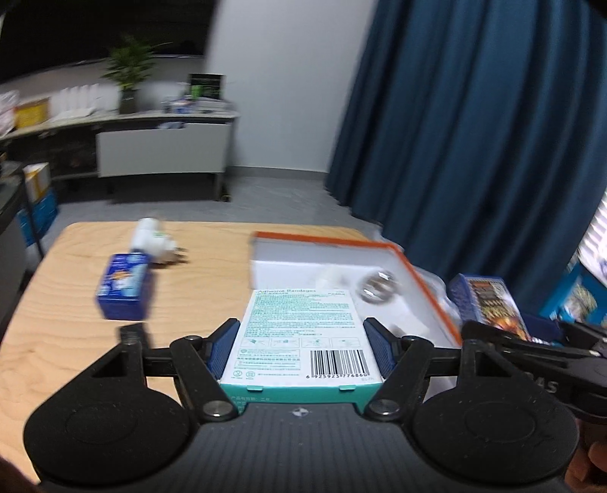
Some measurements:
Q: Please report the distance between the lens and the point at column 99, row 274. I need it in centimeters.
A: 31.2 centimeters
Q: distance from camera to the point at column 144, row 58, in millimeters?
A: 893 millimeters
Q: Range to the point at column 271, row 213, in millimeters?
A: 1383 millimeters
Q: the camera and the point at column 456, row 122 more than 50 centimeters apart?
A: yes
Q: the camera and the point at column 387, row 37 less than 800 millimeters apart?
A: no
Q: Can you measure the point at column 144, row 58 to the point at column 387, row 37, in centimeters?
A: 122.6 centimeters
